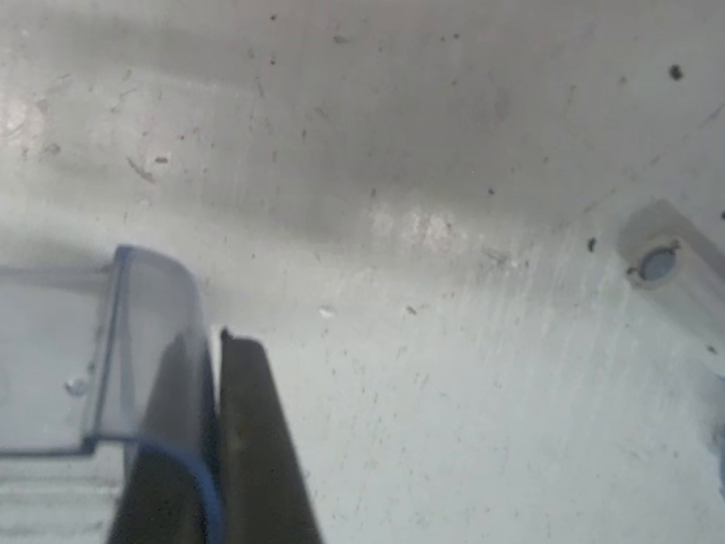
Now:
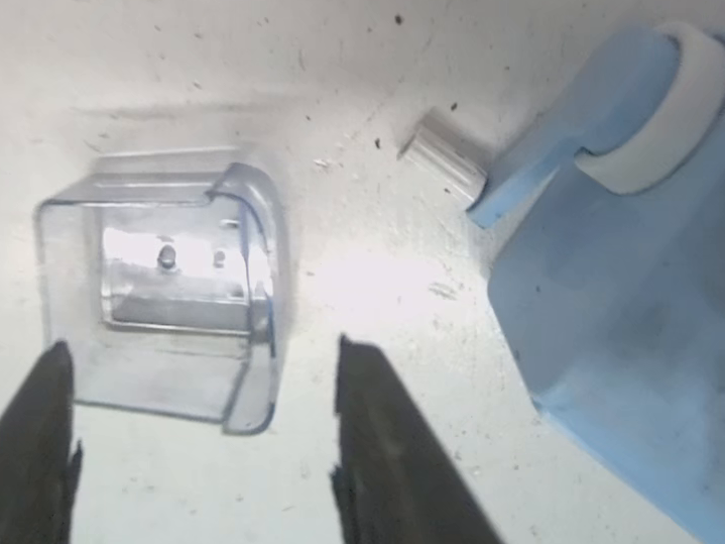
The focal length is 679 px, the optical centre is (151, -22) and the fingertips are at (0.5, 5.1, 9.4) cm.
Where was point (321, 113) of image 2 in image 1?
[513, 189]
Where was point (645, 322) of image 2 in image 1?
out of view
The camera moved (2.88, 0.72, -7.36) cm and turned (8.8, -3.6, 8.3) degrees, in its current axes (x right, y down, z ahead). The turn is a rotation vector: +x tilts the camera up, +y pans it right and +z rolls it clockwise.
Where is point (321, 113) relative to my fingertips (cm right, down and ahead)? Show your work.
Match in image 1: (513, 189)
Lens distortion: small
With the camera's turn undone = (513, 189) rotated by (-8.8, 3.6, -8.3) degrees = (631, 256)
Shift in x = 631 − 321 = 310 px
Pixels from centre = 631 − 151 = 480 px
Depth = (focal length × move right − pixels from centre × move ahead) / shift = (679 × 2.88 − 480 × (-7.36)) / 310 = (1955.52 − (-3532.8)) / 310 = 5488.32 / 310 = 17.7 cm
Right of the camera ≈ 4.4 cm
Down from the camera ≈ 3.3 cm
Offset = (right, down, depth) − fingertips = (4.4, 3.3, 17.7) − (0.5, 5.1, 9.4) = (3.9, -1.8, 8.3) cm
Between the fingers? no
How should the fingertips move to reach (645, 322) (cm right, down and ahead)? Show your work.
Match in image 1: out of view, so can't triangulate
Estimated depth ≈ 12.1 cm
Right of the camera ≈ 8.8 cm
Down from the camera ≈ 5.7 cm
Offset = (right, down, depth) − fingertips = (8.8, 5.7, 12.1) − (0.5, 5.1, 9.4) = (8.3, 0.6, 2.7) cm
Between the fingers? no
